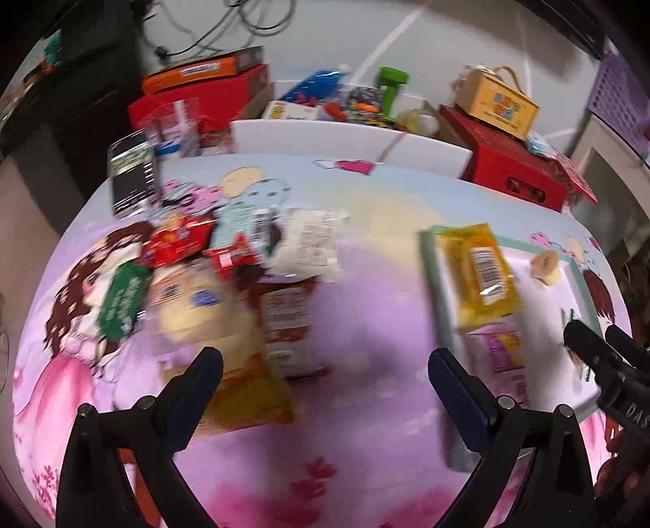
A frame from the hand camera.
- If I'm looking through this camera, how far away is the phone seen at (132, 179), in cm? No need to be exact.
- about 26cm
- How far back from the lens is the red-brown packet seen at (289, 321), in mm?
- about 178mm
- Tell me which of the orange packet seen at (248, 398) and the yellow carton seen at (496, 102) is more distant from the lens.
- the yellow carton
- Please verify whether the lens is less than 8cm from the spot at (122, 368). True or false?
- false
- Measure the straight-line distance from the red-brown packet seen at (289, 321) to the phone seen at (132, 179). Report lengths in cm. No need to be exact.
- about 32cm
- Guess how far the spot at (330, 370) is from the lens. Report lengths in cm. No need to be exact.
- about 18cm
